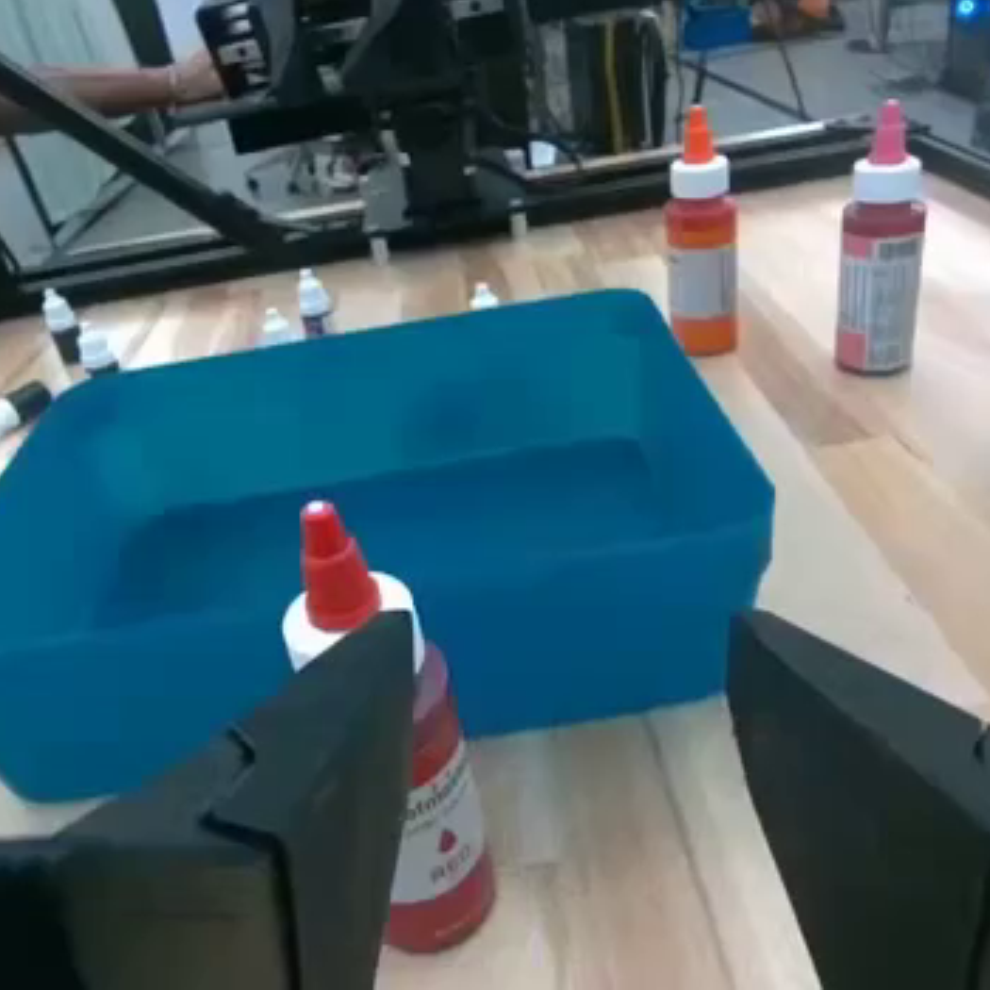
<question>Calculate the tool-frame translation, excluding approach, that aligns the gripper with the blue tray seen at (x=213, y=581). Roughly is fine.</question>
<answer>The gripper should go 5 in to the left and 4 in down.</answer>
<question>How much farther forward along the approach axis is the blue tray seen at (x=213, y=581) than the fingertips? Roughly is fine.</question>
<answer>9 in along the approach axis.</answer>
